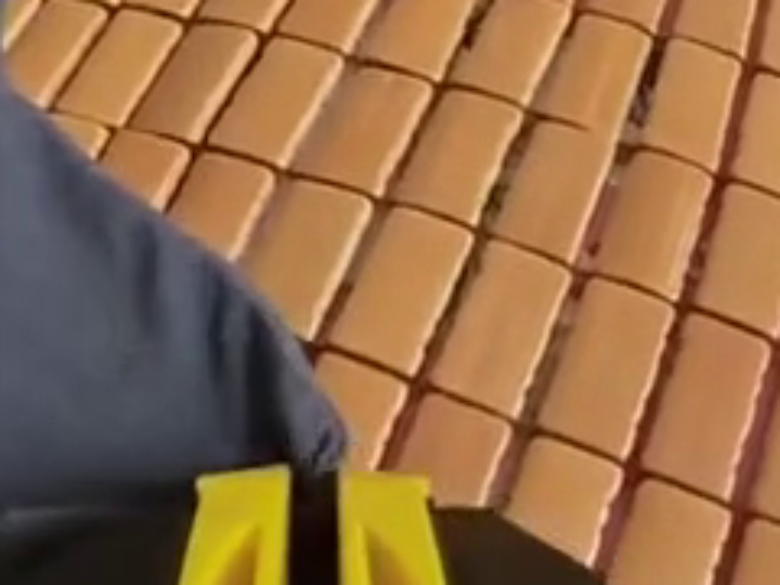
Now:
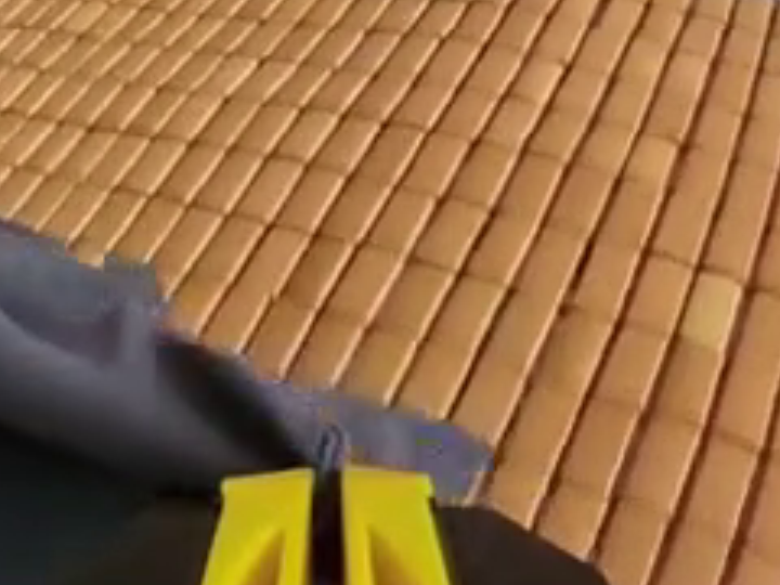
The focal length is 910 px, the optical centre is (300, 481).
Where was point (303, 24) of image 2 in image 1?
out of view
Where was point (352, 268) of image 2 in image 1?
[259, 66]
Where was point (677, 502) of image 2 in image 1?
out of view
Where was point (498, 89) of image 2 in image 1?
out of view
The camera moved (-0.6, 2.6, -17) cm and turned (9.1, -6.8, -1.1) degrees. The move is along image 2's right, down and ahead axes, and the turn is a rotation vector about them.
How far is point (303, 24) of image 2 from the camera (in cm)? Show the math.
Same point in image 1: out of view, so can't triangulate
Depth by eye ≈ 52.1 cm
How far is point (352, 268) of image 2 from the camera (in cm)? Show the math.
Same point in image 1: (259, 66)
Lens distortion: too large to triangulate
Depth by eye ≈ 41.4 cm
